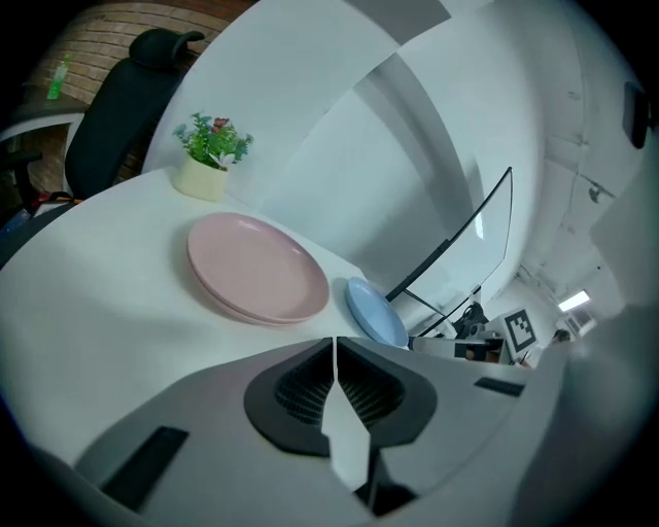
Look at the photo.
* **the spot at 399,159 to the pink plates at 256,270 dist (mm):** 768
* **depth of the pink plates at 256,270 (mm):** 258
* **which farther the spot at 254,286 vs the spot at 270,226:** spot at 270,226
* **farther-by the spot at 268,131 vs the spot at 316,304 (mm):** 60
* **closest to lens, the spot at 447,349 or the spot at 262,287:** spot at 447,349
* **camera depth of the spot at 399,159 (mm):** 621
